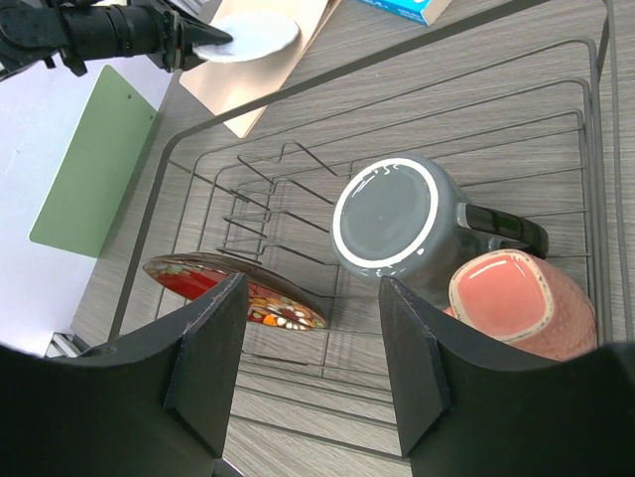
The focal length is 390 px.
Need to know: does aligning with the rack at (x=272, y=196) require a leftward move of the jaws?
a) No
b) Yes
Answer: b) Yes
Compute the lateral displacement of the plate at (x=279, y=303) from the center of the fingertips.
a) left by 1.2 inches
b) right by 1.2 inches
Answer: a) left by 1.2 inches
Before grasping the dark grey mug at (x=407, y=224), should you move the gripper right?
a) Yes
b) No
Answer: a) Yes
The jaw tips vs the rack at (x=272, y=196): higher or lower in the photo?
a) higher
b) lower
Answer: b) lower
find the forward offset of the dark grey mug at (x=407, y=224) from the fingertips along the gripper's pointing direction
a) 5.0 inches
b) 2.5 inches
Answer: b) 2.5 inches
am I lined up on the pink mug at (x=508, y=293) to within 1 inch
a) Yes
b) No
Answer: b) No
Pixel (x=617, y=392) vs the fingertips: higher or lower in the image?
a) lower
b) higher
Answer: a) lower
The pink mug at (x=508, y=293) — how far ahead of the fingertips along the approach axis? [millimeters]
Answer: 10 millimeters.
